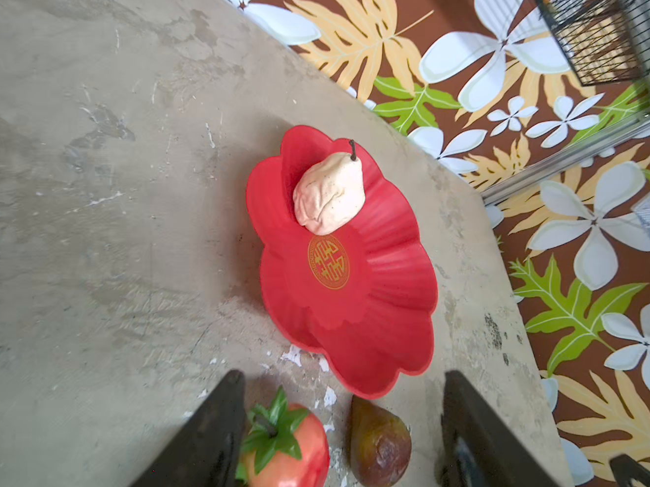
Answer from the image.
* **the red fruit bowl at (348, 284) along-axis offset from the fingertips:** 22.7 cm
* **the beige pear along-axis offset from the fingertips:** 22.2 cm
* **the beige pear horizontal side vs hand:** left
